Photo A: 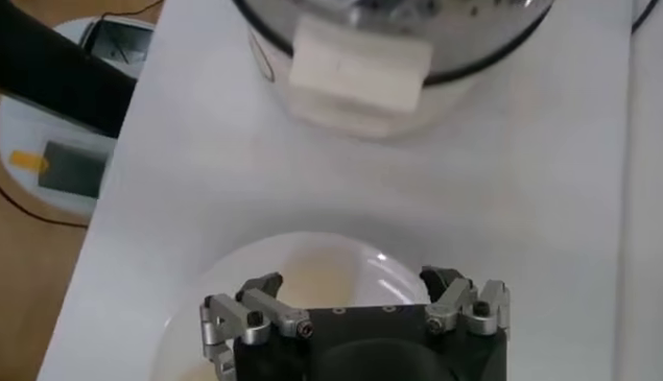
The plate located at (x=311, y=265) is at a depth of 14.3 inches.
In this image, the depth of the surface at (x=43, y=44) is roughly 27.6 inches.
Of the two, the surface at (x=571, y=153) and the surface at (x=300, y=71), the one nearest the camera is the surface at (x=300, y=71).
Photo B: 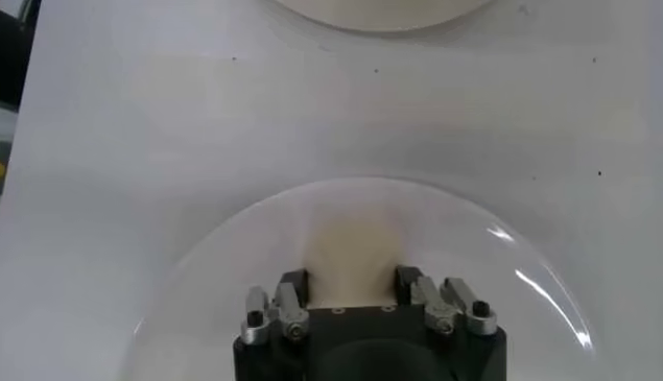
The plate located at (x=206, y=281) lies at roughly 8.9 inches from the camera.
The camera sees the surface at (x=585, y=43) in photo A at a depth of 17.6 inches.
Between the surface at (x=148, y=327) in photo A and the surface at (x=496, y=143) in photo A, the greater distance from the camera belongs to the surface at (x=496, y=143) in photo A.
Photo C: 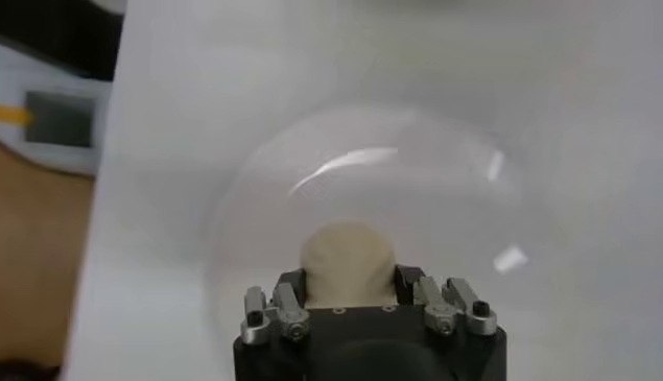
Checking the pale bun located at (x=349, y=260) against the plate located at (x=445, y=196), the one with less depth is the pale bun.
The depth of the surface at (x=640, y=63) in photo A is 17.2 inches.
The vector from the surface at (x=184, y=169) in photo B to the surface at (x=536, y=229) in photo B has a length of 10.5 inches.
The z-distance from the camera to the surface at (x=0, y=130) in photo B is 10.1 inches.
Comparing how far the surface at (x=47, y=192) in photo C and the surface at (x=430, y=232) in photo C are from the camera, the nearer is the surface at (x=430, y=232) in photo C.
